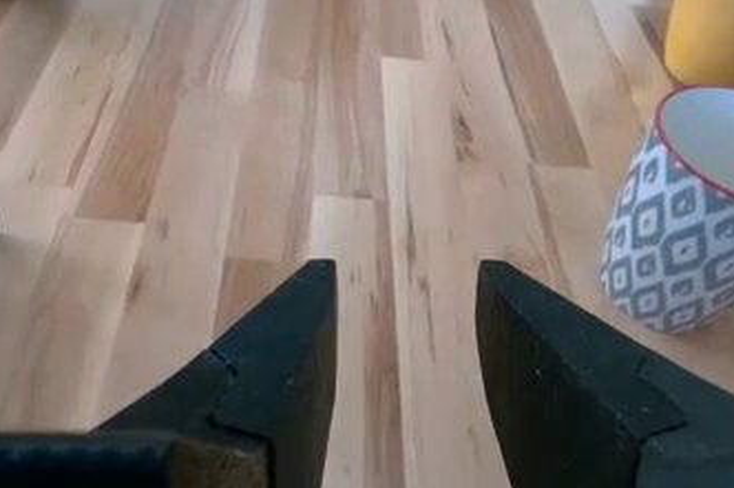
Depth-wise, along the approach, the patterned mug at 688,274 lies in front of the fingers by 196 mm.
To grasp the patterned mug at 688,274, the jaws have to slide right.
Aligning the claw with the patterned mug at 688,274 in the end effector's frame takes 144 mm to the right and 103 mm down.
